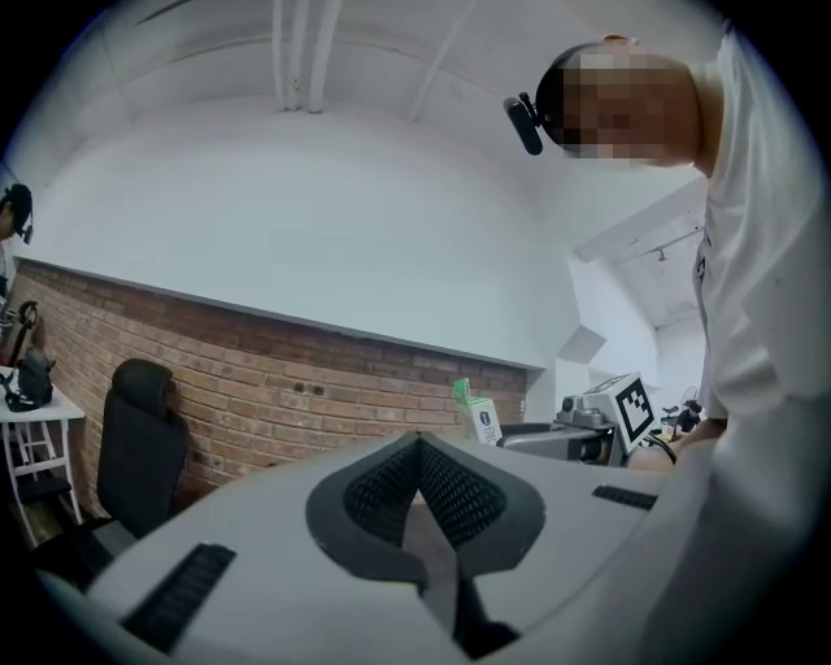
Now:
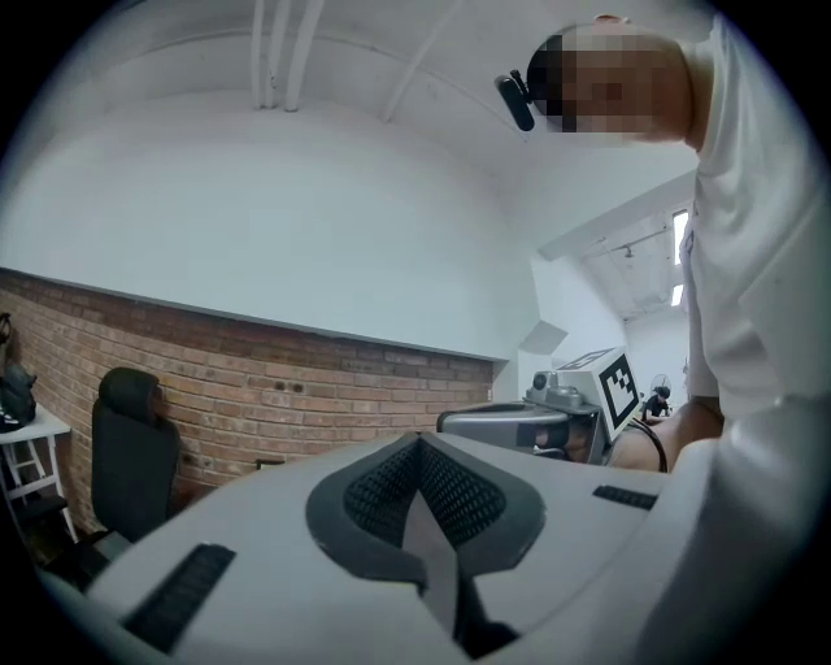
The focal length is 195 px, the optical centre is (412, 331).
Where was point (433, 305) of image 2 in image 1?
[466, 307]
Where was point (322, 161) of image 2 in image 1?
[349, 158]
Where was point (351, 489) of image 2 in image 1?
on the gripper
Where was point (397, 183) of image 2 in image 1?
[427, 180]
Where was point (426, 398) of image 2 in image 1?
[455, 407]
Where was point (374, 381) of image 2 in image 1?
[400, 386]
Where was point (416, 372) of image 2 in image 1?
[445, 378]
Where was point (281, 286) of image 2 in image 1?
[304, 281]
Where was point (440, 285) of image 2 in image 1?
[474, 285]
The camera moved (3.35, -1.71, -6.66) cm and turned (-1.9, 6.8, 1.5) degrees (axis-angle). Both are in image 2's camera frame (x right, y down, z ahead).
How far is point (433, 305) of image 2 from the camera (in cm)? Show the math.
Same point in image 1: (466, 307)
Lens distortion: small
With the camera's turn undone = (466, 307) rotated by (1.9, -6.8, -1.5) degrees = (441, 300)
Shift in x = 441 - 433 = 8 px, too small to triangulate
Depth ≈ 89.4 cm
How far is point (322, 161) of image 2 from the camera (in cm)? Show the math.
Same point in image 1: (349, 158)
Lens distortion: too large to triangulate
Depth ≈ 78.7 cm
